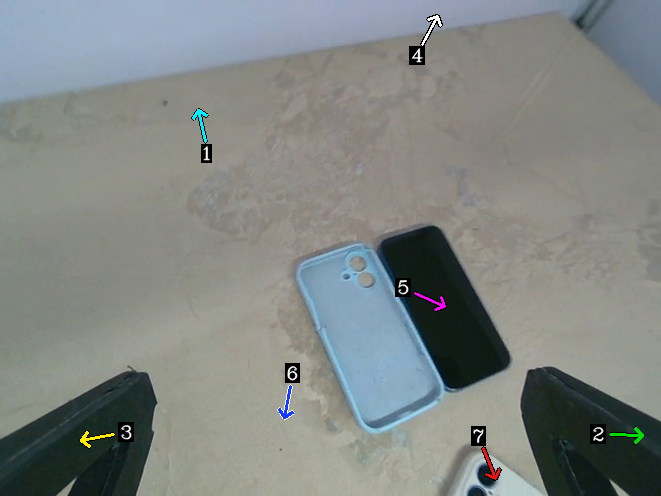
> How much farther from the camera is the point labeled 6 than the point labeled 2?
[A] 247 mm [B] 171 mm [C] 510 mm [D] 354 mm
A
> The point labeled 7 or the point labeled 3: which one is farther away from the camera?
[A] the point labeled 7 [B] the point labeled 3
A
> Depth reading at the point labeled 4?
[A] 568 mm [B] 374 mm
A
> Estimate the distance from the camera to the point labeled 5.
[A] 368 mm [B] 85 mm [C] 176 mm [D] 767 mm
A
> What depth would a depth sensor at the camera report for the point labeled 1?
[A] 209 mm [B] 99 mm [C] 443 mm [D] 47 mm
C
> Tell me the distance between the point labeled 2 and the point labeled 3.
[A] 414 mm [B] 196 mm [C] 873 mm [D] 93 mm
D
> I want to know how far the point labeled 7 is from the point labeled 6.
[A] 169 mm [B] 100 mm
A
